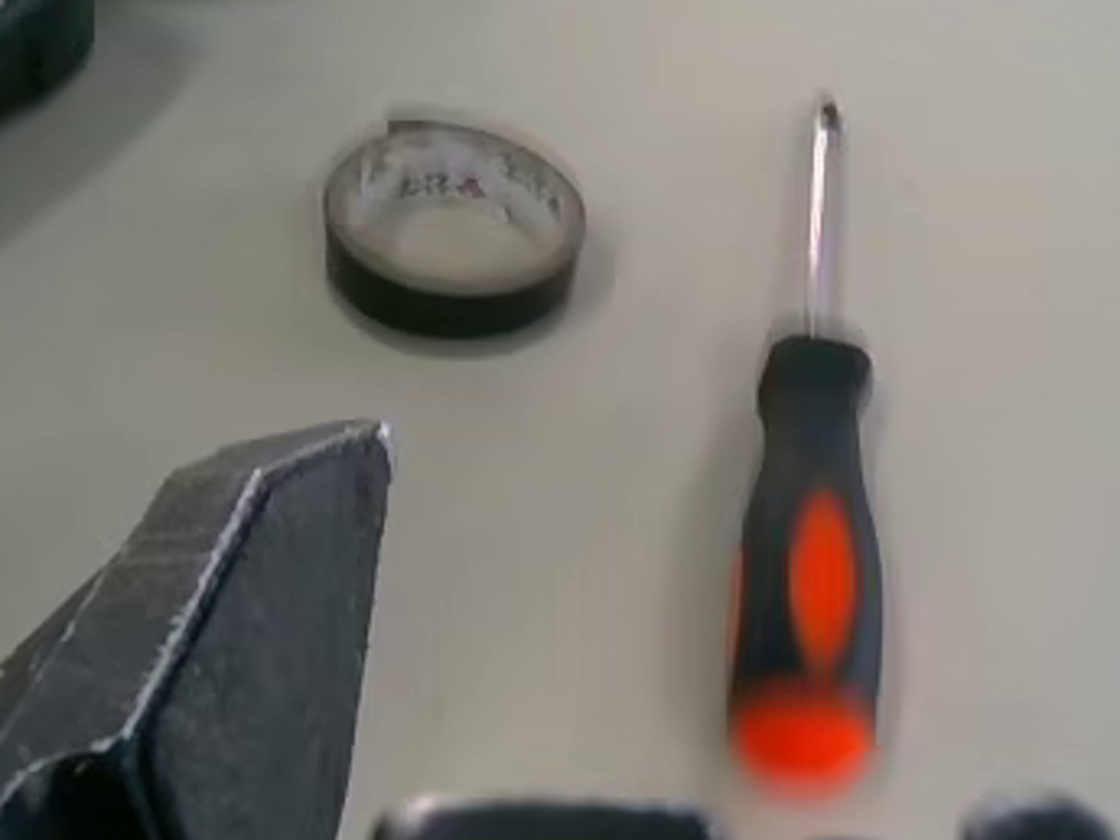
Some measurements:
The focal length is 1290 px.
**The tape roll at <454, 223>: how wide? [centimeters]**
5 cm

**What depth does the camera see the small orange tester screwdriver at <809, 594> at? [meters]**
0.21 m

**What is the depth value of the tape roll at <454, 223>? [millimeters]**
259 mm

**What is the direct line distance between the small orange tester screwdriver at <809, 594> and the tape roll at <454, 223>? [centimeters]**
11 cm

